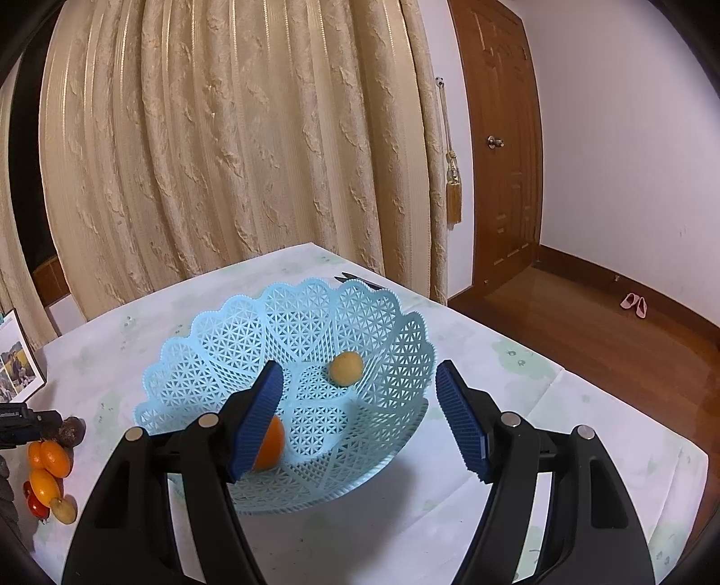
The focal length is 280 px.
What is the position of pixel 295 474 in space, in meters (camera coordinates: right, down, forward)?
(-0.038, 0.111, 0.142)

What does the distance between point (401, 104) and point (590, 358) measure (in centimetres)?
148.9

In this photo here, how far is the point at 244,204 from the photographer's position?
593 mm

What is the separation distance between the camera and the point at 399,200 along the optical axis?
0.832 metres

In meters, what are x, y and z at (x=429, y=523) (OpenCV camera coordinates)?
(0.040, 0.125, 0.110)

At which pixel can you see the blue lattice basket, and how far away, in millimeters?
(216, 360), 225 millimeters

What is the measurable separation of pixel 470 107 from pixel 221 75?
1142 mm

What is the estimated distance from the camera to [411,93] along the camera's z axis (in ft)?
2.288

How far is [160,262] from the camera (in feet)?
2.001

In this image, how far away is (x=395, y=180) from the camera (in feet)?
2.640

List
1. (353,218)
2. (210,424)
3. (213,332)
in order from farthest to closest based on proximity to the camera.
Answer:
(353,218), (213,332), (210,424)

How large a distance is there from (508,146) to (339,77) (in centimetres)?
121.7

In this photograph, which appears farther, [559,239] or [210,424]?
[559,239]

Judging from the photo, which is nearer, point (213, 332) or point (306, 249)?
point (213, 332)

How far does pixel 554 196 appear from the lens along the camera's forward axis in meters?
1.672

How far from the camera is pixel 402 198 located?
0.827m

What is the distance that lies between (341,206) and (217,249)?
1.249 feet

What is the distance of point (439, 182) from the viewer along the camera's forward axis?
0.848 metres

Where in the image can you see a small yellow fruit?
(345, 368)

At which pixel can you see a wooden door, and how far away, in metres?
[504,149], 1.290 metres

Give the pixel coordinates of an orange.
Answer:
(270, 443)
